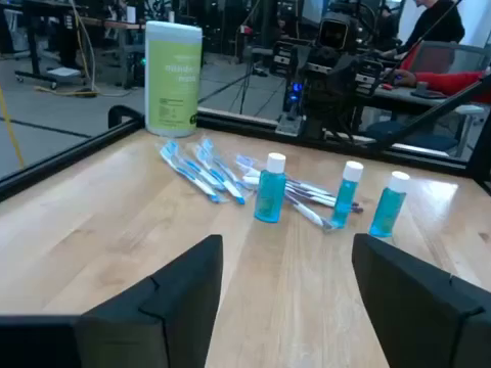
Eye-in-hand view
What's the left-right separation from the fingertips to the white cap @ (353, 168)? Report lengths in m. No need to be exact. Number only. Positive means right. 0.11
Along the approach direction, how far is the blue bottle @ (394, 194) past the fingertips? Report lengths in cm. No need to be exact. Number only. 28
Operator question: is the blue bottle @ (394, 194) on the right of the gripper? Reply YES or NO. YES.
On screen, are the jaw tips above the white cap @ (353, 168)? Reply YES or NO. NO.
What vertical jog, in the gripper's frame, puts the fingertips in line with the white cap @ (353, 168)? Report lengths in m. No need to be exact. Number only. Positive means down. 0.06
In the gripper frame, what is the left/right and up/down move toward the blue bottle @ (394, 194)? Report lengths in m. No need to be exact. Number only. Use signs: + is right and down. (0.16, 0.09)
